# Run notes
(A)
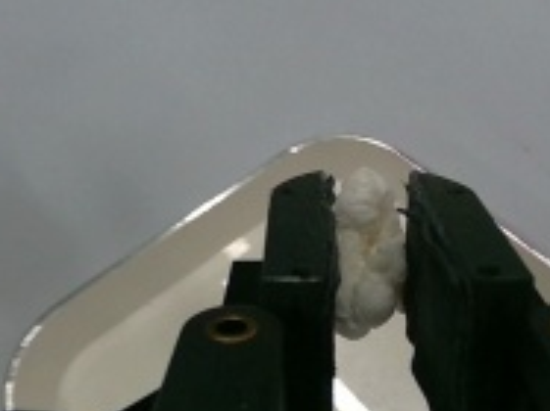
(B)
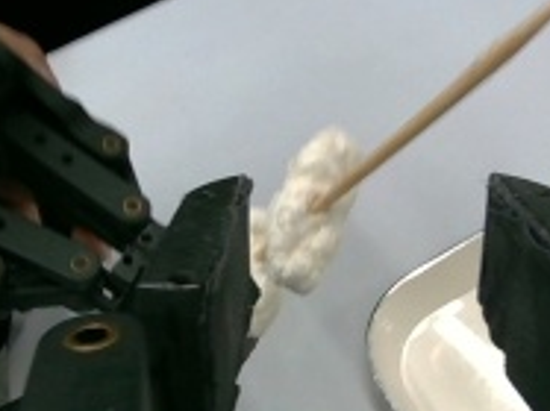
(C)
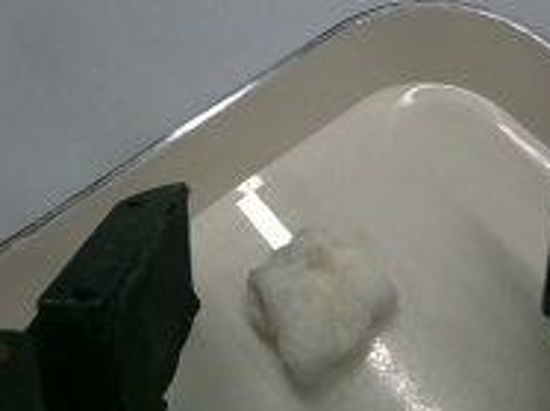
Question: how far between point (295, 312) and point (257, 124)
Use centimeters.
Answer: 4.2

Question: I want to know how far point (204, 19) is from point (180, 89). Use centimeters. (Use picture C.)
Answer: 2.2

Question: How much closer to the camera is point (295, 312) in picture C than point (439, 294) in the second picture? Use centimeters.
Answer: 11.7

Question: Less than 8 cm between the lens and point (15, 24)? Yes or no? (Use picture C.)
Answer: no

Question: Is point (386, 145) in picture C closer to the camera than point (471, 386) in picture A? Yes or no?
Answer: no

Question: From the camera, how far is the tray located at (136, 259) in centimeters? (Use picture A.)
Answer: 21.9

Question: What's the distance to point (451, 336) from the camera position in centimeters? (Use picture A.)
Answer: 7.7

